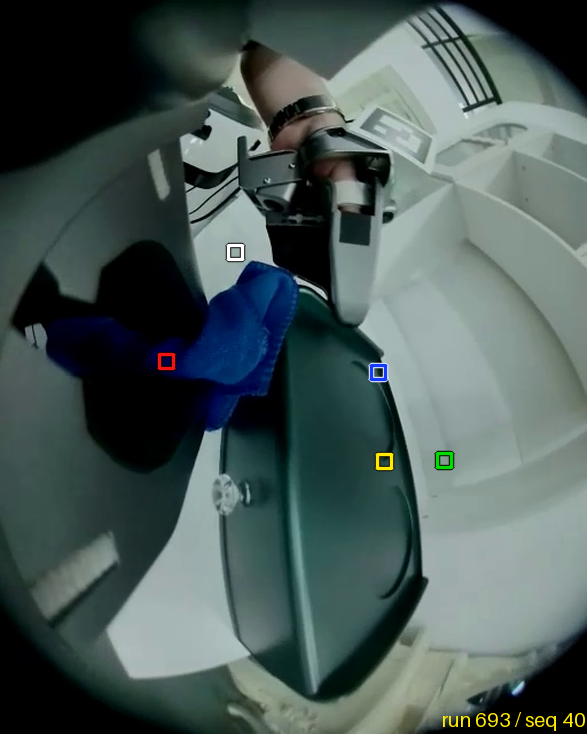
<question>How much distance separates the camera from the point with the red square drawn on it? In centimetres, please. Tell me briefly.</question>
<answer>7.0 centimetres.</answer>
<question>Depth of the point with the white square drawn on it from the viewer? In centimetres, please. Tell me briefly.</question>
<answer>I'd say 21.6 centimetres.</answer>
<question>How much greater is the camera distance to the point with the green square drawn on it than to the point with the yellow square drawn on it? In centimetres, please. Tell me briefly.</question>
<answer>22.4 centimetres farther.</answer>
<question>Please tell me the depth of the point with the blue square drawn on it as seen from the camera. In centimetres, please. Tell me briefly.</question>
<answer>Roughly 17.7 centimetres from the viewpoint.</answer>
